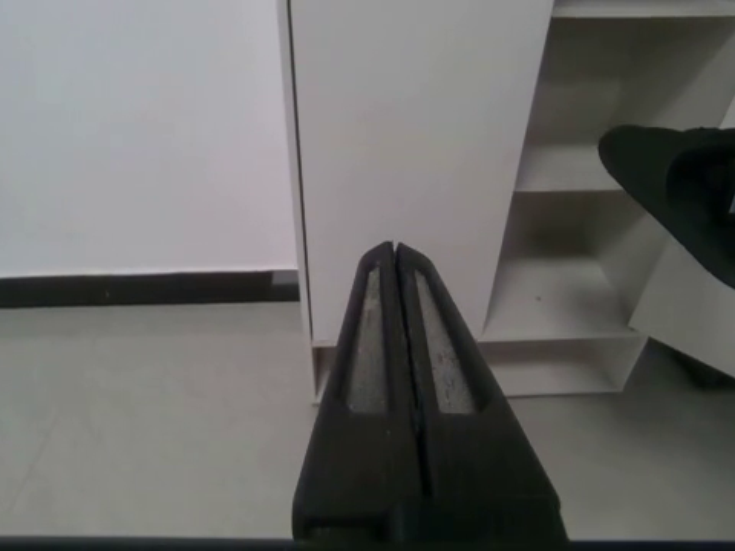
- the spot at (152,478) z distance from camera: 653 millimetres
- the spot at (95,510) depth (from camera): 617 millimetres
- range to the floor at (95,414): 721 millimetres
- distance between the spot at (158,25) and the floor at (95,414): 562 millimetres
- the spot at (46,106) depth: 696 millimetres
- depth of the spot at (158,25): 657 millimetres
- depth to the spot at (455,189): 551 millimetres
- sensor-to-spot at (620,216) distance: 739 millimetres
